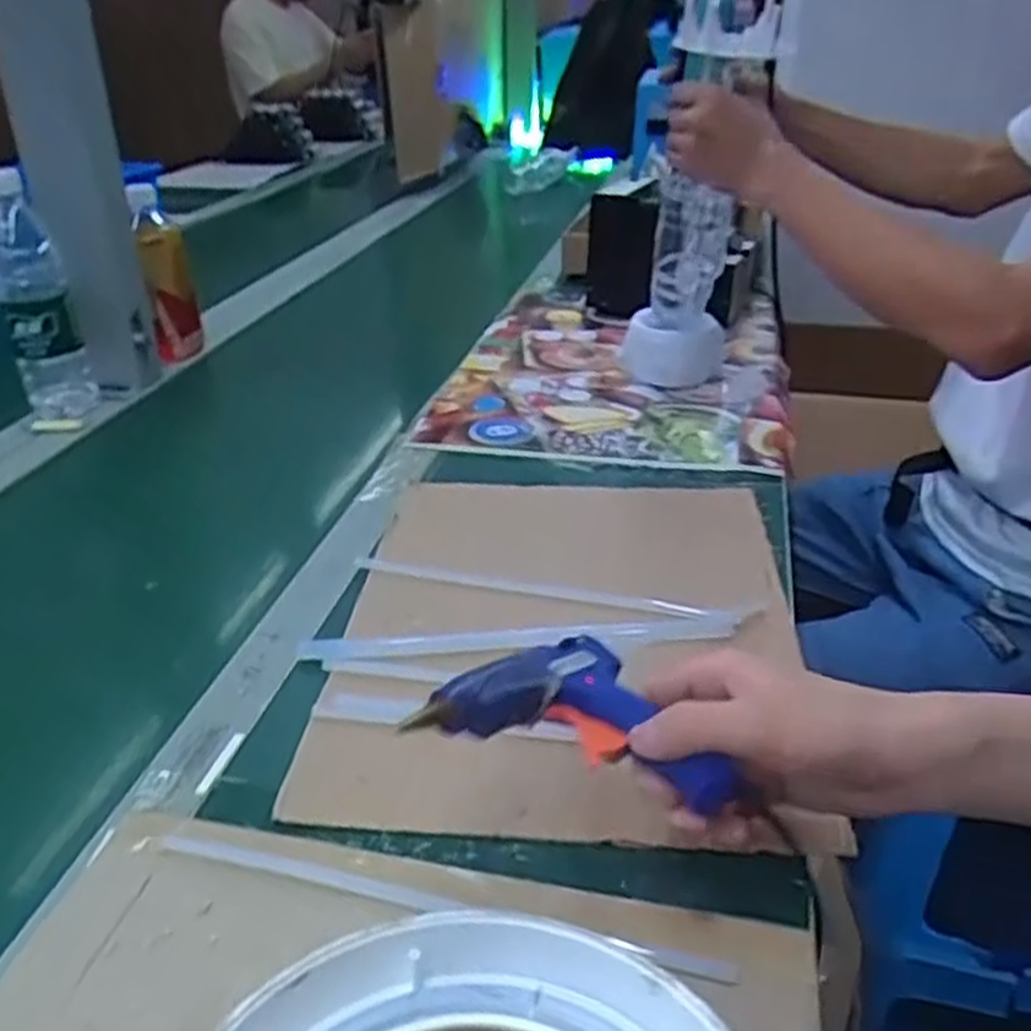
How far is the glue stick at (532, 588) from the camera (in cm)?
62.1
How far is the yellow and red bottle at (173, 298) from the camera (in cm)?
101.1
